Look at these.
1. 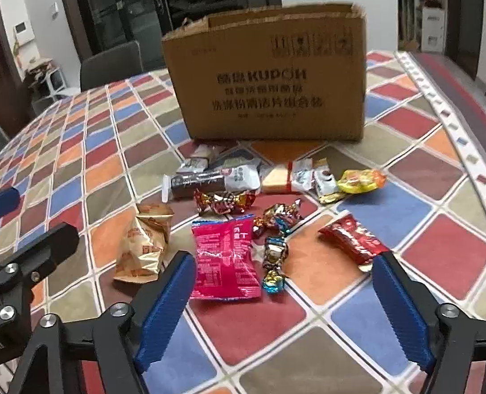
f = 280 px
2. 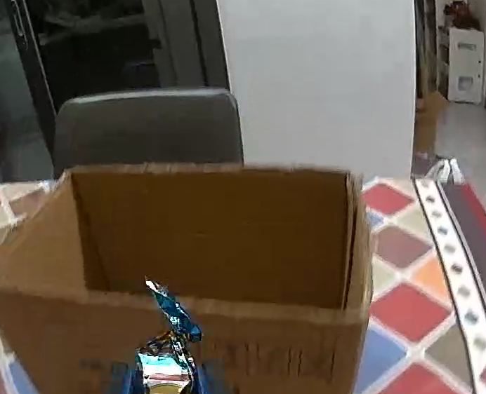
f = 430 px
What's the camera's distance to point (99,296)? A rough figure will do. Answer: 21 centimetres
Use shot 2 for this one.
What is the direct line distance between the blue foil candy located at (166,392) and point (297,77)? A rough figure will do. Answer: 130 centimetres
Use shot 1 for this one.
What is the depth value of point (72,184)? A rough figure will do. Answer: 39 centimetres
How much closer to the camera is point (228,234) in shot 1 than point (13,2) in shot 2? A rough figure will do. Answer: 113 centimetres
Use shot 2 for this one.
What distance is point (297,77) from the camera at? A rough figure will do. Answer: 132 centimetres
